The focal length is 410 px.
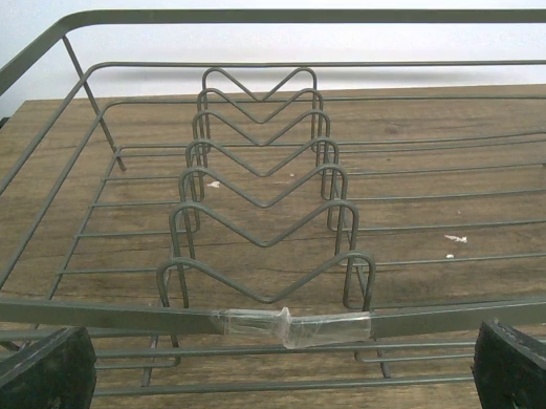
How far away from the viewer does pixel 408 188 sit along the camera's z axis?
32.4 cm

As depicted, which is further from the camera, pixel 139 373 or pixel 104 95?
pixel 104 95

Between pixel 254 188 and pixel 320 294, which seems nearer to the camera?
pixel 320 294

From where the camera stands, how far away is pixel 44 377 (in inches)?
3.04

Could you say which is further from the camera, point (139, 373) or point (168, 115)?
point (168, 115)

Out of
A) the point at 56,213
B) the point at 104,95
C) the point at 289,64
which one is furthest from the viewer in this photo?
the point at 104,95

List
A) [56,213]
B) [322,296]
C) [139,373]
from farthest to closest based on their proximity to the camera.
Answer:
1. [56,213]
2. [322,296]
3. [139,373]

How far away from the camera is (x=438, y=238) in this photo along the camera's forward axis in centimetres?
28.1

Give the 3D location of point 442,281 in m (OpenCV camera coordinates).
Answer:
(0.106, 0.048, 0.253)

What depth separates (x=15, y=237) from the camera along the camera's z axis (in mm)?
288

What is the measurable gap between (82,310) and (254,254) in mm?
147

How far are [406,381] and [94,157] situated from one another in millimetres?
303

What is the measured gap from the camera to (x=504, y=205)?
0.307 meters

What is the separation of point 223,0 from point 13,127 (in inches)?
9.49

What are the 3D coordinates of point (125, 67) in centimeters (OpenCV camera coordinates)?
(-15.6, -14.4, 43.3)

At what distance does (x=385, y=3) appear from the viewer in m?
0.405

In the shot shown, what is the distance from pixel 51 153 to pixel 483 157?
38.3cm

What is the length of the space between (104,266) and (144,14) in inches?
6.69

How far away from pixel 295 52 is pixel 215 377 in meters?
0.338

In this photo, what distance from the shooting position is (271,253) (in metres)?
0.274

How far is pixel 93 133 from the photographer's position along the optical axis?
0.393 meters

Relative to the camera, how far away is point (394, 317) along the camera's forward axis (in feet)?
0.422

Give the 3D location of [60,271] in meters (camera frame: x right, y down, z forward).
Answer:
(-0.134, 0.042, 0.260)
